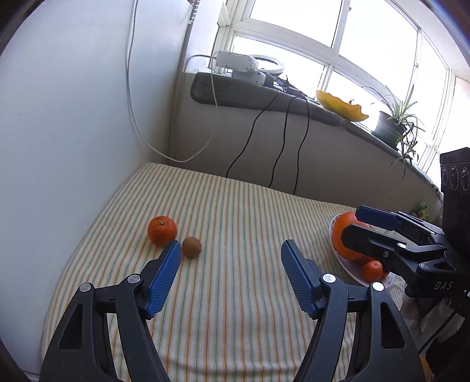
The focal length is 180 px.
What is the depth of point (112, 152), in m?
0.23
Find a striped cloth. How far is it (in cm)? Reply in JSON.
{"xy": [235, 212], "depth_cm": 29.7}
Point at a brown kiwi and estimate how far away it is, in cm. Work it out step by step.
Position in the image: (191, 246)
Opposite edges: (191, 236), (191, 258)
Span in the image = 258 - 236 = 22 px
Real span ≈ 2.7 cm
Distance = focal length * real span / span in the image = 180 * 2.7 / 22 = 22.1 cm
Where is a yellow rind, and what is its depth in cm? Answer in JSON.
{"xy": [340, 107], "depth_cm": 41.2}
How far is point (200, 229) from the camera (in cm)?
25.3
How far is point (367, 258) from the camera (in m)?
0.22
